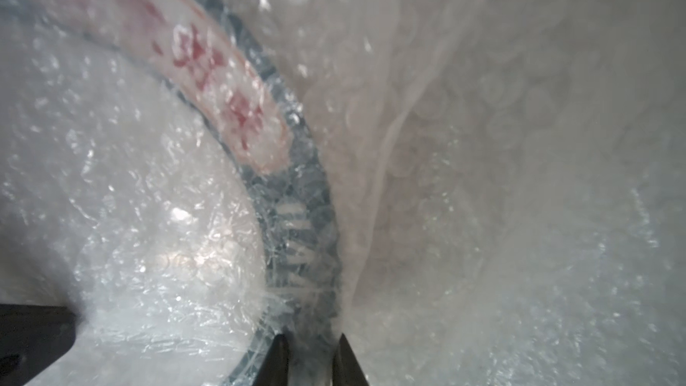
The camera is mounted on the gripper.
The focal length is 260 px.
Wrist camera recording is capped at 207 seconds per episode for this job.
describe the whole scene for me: A close-up of clear bubble wrap fills most of the view, with creases and shiny highlights. Under it is a curved grey band with pale lettering and a pinkish section with red marks. Dark gripper parts show at the bottom and lower left edges.
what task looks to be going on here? Possibly handling or unwrapping a bubble-wrapped item
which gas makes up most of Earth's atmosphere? Nitrogen
How should the TCP move, along its own three axes, to reach the point at (x=300, y=231)? Left 0.005 m / up 0.031 m / forward 0.019 m.
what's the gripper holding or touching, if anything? Can't tell; its tips are near the bubble wrap
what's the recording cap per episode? Recording is capped at 207 seconds per episode.
